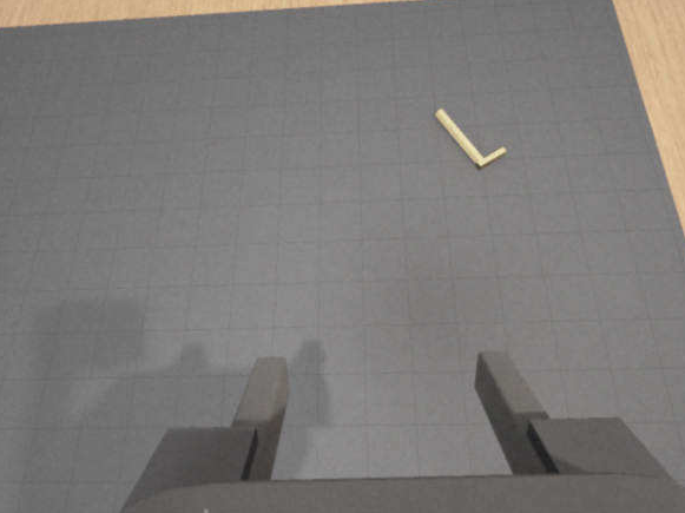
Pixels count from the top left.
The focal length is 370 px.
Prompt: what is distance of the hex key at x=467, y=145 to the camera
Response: approx. 317 mm

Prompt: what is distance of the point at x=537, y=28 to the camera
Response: approx. 359 mm

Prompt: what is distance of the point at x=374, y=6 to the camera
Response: approx. 384 mm

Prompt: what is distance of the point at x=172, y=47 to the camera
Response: approx. 388 mm

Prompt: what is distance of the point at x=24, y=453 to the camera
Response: approx. 277 mm

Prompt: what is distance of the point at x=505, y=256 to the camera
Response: approx. 291 mm

